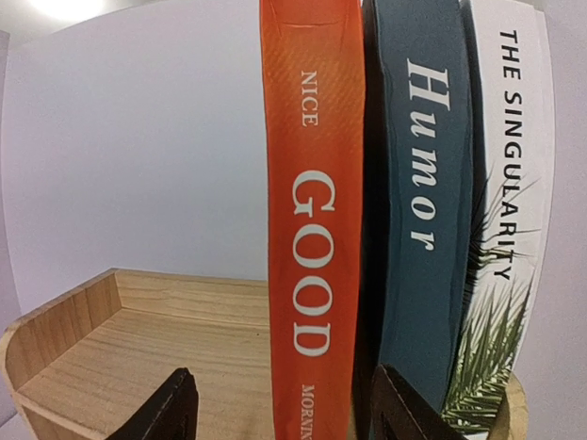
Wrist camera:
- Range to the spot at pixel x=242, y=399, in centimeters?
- 22.6 centimeters.
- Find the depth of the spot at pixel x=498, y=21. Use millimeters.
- 113 millimeters.
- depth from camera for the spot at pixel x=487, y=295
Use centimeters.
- 14.1 centimeters.
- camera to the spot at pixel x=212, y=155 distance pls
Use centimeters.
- 50.5 centimeters.
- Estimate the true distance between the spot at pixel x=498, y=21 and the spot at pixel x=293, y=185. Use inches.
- 5.0 inches.
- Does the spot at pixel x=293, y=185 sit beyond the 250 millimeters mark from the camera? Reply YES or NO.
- NO.
